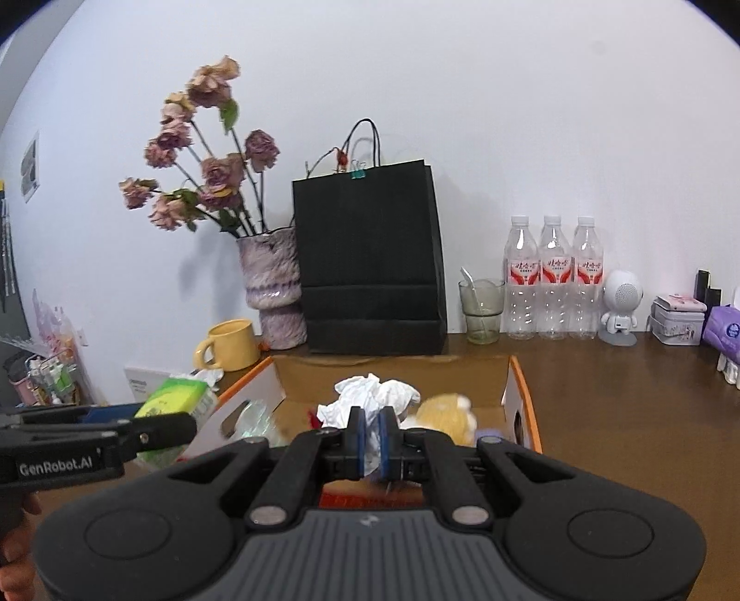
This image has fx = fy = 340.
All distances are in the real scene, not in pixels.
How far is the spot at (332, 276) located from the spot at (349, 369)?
0.220 m
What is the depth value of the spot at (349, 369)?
0.460 m
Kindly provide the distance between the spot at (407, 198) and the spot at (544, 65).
0.400 m
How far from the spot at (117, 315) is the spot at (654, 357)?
1.632 m
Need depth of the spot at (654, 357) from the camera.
0.457 m
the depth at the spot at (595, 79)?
0.411 m
